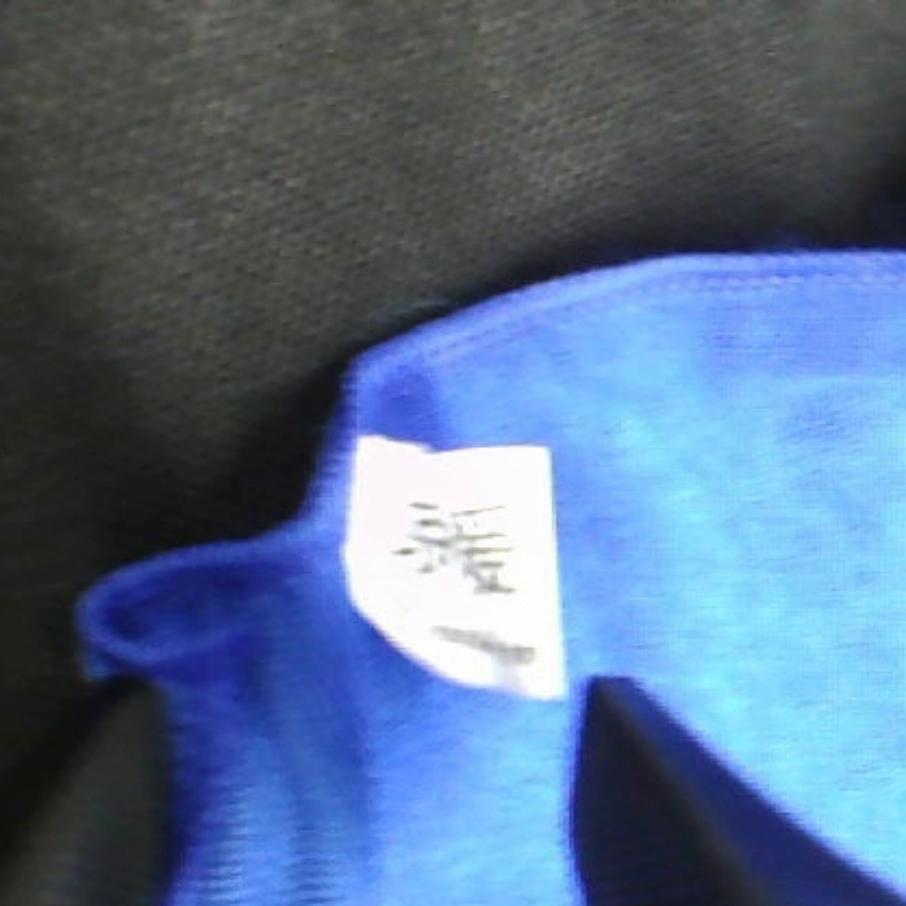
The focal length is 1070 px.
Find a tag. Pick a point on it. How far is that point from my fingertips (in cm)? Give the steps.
Where the fingertips would meet: at (364, 755), depth ≈ 12.1 cm
Tag: at (461, 565), depth ≈ 12.6 cm
Forward = object depth − fingertip depth = 12.6 − 12.1 = 0.5 cm
Right of the fingertips ≈ 1.1 cm
Down from the fingertips ≈ -2.1 cm
Distance = √(forward² + right² + down²) = √(0.5² + 1.1² + (-2.1)²) = 2.4 cm
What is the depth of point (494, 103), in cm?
12.4
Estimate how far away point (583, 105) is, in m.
0.130
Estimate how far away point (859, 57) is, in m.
0.149
